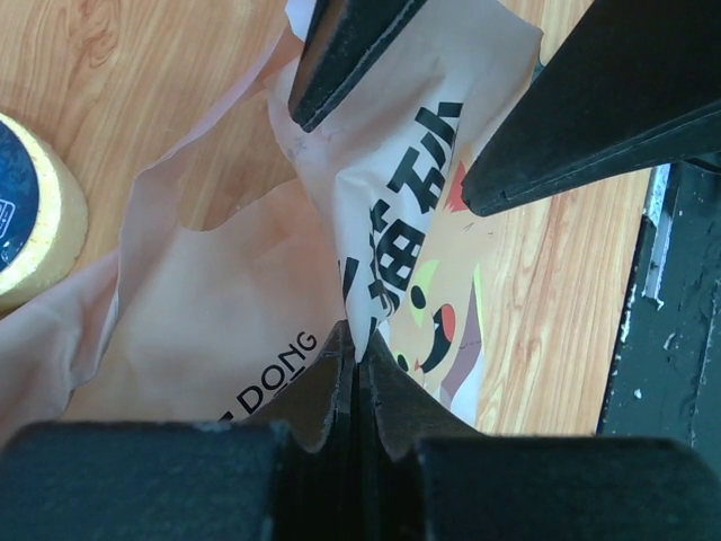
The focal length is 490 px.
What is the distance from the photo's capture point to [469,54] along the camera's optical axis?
11.9cm

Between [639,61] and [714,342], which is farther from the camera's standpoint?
[714,342]

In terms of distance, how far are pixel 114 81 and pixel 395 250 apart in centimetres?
23.6

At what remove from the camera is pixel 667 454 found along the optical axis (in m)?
0.034

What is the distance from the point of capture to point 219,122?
0.285 m

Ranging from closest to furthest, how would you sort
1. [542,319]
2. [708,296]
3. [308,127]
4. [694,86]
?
1. [694,86]
2. [308,127]
3. [542,319]
4. [708,296]

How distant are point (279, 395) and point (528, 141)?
3.47 inches

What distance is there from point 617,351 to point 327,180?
28.1cm

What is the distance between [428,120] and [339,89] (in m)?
0.023

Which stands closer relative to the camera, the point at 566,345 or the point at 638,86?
the point at 638,86

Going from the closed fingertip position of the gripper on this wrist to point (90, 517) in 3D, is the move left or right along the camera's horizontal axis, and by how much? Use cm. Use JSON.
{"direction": "left", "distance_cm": 1.6}

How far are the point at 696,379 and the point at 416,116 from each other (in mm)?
321

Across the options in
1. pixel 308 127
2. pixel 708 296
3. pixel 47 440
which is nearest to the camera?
pixel 47 440

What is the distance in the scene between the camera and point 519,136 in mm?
128

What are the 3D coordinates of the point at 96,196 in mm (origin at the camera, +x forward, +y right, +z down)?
(269, -146, -41)

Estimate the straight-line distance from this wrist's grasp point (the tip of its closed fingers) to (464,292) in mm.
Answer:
71

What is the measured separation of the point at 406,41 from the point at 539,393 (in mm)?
256

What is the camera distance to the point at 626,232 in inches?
13.03

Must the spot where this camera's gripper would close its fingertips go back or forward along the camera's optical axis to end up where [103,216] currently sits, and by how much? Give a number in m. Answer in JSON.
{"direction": "forward", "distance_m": 0.119}

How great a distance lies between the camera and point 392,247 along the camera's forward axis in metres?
0.124

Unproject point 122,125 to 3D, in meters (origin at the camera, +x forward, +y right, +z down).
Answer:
(0.275, -0.135, -0.082)

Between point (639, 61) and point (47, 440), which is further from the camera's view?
point (639, 61)

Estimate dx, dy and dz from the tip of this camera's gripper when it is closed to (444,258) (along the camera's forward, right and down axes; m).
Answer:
(0.037, 0.033, -0.023)

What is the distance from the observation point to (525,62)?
0.429ft

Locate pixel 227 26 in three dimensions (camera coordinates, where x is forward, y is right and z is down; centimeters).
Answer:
(29.2, -8.0, -14.6)

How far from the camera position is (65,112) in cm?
27.0

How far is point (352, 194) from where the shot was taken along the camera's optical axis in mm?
115
